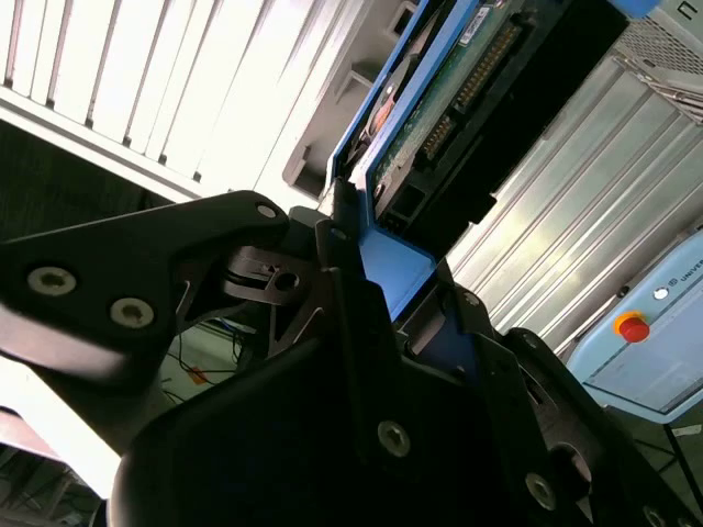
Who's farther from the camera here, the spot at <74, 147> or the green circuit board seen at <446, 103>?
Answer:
The spot at <74, 147>
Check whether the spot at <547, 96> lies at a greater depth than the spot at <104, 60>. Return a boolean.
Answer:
False
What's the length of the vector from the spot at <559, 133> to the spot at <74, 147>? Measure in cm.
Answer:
51 cm
